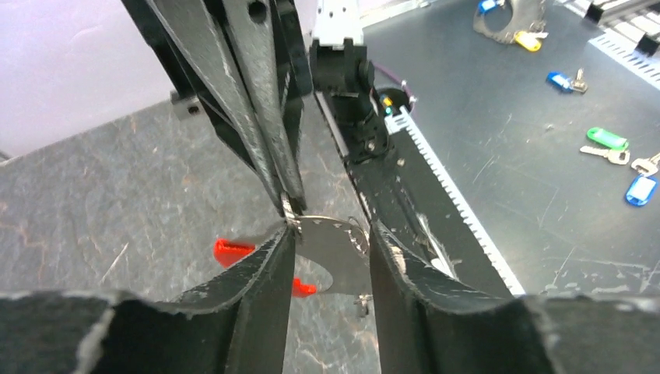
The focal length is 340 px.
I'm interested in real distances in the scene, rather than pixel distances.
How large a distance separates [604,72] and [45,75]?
1009 millimetres

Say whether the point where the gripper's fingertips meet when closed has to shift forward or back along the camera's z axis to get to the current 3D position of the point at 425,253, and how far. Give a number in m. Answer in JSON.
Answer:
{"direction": "forward", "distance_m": 0.277}

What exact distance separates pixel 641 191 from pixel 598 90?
18.6cm

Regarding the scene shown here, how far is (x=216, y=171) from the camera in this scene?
1.911ft

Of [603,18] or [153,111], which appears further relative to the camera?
[153,111]

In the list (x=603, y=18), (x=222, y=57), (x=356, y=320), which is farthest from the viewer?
(x=603, y=18)

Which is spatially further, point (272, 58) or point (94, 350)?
point (272, 58)

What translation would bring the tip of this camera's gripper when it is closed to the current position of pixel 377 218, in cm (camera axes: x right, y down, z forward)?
(6.0, 2.4, 31.8)

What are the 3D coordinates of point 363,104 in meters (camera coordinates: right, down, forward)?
(0.043, -0.129, 0.524)

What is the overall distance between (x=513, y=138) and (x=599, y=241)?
6.99 inches

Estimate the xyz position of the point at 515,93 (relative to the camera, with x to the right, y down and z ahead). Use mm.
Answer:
(291, -153, 540)

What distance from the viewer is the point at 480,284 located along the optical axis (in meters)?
0.39

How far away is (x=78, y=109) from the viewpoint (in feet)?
2.40

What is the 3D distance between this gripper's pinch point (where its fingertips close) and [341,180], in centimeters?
37.0

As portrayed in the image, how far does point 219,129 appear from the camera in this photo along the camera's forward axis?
0.18 m

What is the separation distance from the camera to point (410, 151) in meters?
0.52

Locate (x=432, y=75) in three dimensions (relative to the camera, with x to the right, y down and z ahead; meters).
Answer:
(0.174, -0.203, 0.604)

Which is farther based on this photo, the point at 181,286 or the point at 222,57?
the point at 181,286

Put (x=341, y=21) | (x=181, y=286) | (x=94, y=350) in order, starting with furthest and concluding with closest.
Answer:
(x=181, y=286), (x=341, y=21), (x=94, y=350)

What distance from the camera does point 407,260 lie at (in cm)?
10.0

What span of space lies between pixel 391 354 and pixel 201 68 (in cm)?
11.9

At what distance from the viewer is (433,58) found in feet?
2.06

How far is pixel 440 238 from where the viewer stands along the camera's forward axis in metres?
0.43

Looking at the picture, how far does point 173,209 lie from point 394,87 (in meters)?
0.43

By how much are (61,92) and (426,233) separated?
77.8 centimetres

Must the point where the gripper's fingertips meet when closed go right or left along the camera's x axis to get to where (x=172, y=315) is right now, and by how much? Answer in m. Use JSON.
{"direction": "left", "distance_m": 0.018}

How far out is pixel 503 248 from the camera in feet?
1.34
